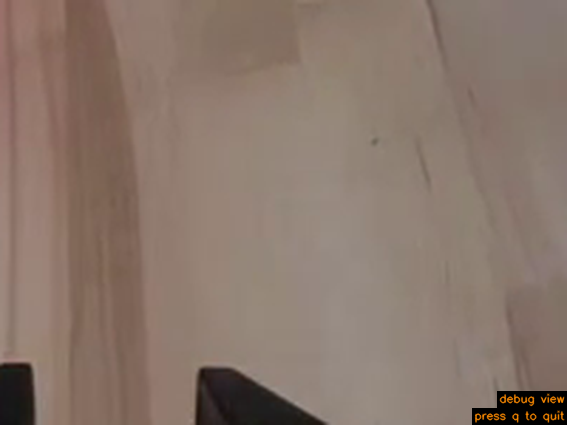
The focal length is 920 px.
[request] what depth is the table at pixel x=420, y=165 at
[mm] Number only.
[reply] 323
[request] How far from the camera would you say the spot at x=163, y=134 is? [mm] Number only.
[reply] 348
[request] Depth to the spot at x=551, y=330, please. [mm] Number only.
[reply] 290
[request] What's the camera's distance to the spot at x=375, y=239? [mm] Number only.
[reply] 312
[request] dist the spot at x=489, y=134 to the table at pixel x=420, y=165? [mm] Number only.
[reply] 23
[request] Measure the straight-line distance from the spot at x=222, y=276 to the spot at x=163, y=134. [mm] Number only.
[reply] 66
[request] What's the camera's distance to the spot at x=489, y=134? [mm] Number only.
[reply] 325
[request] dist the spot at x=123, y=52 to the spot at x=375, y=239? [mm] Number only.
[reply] 133
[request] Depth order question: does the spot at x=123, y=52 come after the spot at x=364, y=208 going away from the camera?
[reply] yes
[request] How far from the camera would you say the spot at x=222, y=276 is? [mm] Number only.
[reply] 315
